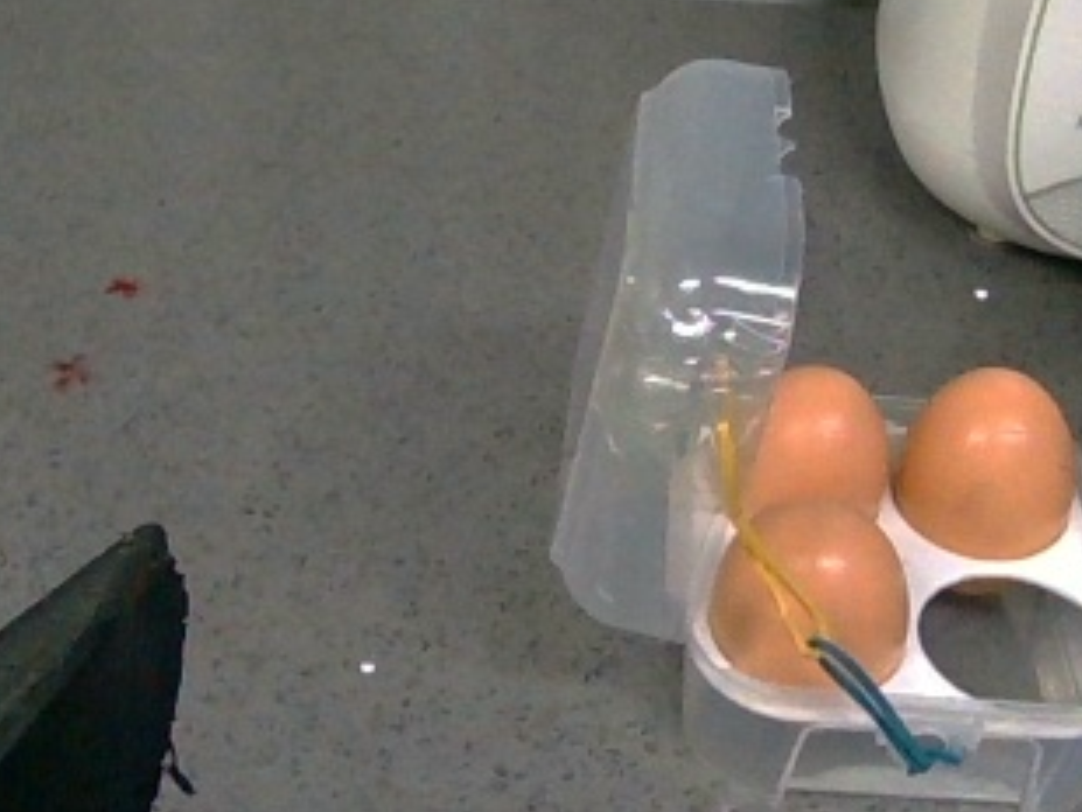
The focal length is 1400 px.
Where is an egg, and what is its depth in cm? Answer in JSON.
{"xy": [989, 460], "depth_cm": 31.7}
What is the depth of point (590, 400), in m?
0.24
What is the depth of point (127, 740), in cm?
9.0
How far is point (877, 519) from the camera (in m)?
0.33
